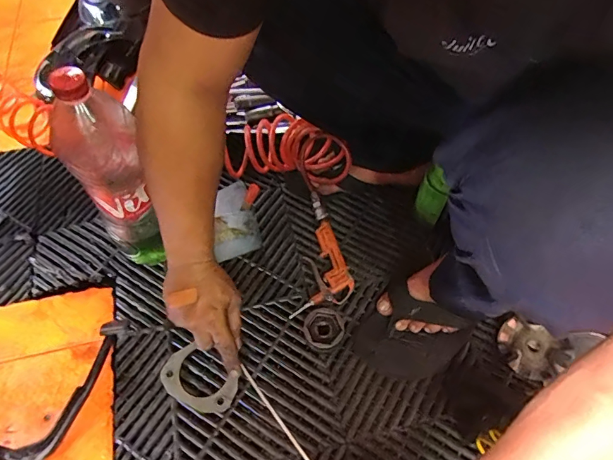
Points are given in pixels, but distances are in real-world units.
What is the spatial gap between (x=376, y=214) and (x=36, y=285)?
1.766ft

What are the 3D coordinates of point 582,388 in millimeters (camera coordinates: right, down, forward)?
(211, 121, 325)

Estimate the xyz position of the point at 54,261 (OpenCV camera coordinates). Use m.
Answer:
(-0.385, 0.049, 0.651)

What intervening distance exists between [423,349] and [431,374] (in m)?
0.033

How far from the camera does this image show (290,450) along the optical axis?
52.3cm

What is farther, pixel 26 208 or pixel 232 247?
pixel 26 208

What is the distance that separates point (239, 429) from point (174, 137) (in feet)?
1.196

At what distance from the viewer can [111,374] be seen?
0.568 m

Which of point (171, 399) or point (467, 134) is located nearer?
point (467, 134)

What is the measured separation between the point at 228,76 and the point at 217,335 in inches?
11.09

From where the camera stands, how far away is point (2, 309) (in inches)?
24.49

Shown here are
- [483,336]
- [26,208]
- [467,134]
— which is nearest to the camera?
[467,134]

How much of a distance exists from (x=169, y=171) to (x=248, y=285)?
0.867 feet

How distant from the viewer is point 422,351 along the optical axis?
0.575 meters

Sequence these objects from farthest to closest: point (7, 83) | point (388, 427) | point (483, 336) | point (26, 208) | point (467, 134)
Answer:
point (7, 83), point (26, 208), point (483, 336), point (388, 427), point (467, 134)

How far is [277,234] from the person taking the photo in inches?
26.73

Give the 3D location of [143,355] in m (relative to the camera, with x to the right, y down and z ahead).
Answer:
(-0.224, 0.173, 0.587)

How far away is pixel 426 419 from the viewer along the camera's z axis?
1.754 ft

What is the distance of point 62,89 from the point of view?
1.241ft

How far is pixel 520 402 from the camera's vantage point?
0.545m

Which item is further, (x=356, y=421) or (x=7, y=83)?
(x=7, y=83)

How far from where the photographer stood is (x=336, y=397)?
554mm

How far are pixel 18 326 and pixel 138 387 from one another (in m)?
0.204
